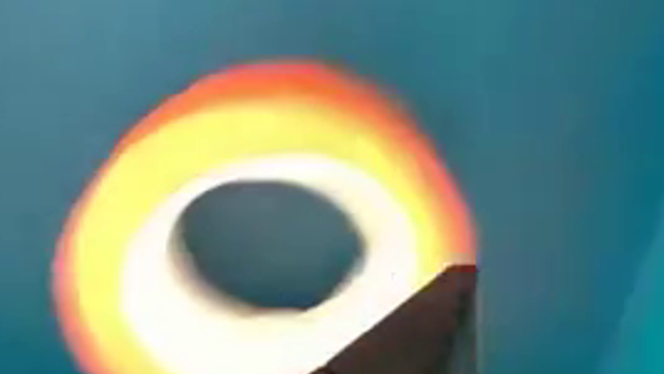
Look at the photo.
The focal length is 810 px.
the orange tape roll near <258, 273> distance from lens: 16.4 cm
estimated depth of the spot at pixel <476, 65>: 15.2 cm
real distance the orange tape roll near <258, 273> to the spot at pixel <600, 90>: 7.6 cm
